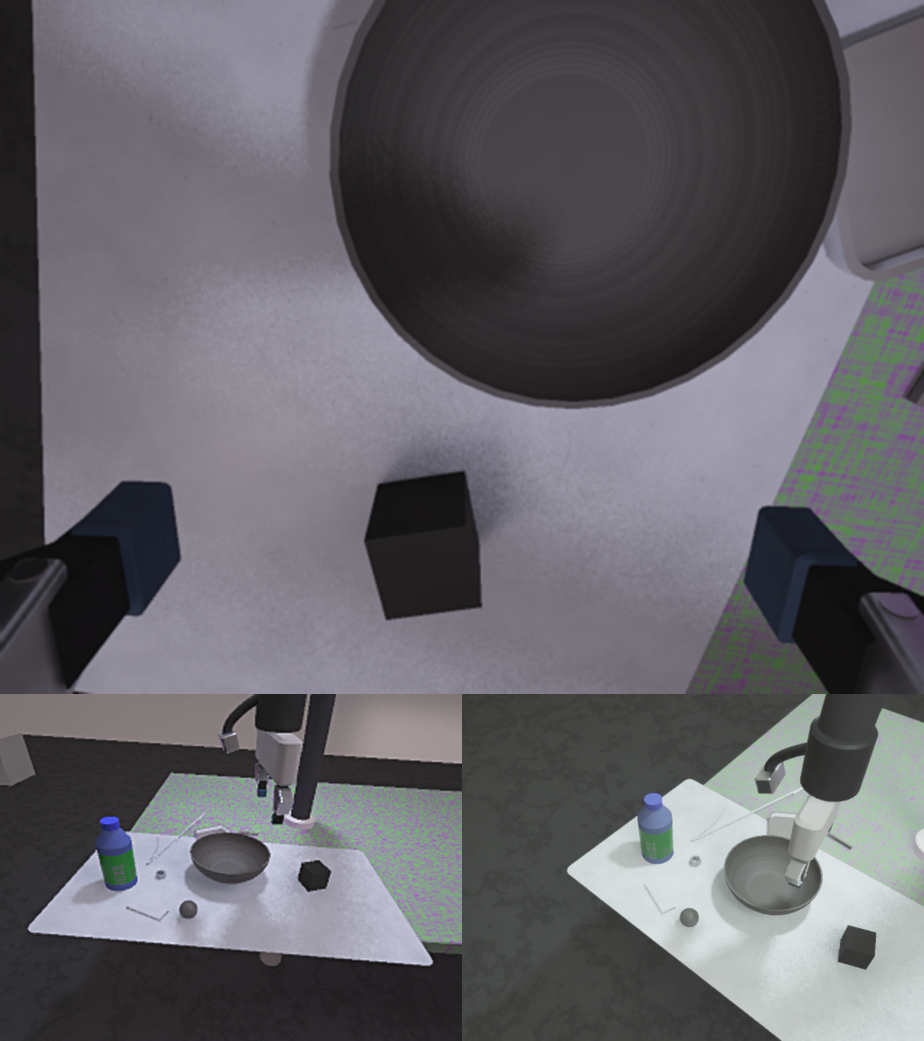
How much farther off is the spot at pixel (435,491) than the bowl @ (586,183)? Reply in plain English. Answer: The distance from the camera to the spot at pixel (435,491) minus the distance to the bowl @ (586,183) comes out to 0.038 m.
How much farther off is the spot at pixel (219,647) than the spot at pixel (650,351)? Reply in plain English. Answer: The distance from the camera to the spot at pixel (219,647) minus the distance to the spot at pixel (650,351) comes out to 0.098 m.
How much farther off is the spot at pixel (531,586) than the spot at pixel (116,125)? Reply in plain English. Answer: The distance from the camera to the spot at pixel (531,586) minus the distance to the spot at pixel (116,125) comes out to 0.078 m.
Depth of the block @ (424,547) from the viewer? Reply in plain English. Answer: The block @ (424,547) has a depth from the camera of 0.261 m.
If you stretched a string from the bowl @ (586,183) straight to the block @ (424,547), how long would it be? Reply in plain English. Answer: The distance from the bowl @ (586,183) to the block @ (424,547) is 0.166 m.
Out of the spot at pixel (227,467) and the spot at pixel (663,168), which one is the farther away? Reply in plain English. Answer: For the spot at pixel (227,467) versus the spot at pixel (663,168), the deeper object is the spot at pixel (227,467).
